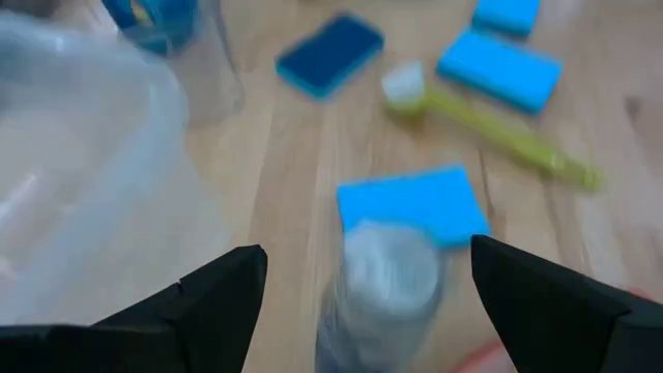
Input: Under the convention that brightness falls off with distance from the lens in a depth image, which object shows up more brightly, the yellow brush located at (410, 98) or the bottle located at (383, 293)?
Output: The bottle.
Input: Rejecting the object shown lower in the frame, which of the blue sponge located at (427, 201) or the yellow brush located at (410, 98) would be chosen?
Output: The yellow brush.
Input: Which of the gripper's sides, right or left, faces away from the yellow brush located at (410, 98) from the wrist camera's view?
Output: Left.
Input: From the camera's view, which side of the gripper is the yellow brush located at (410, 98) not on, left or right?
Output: Left.
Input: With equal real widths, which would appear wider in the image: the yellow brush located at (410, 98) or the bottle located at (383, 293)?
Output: The bottle.
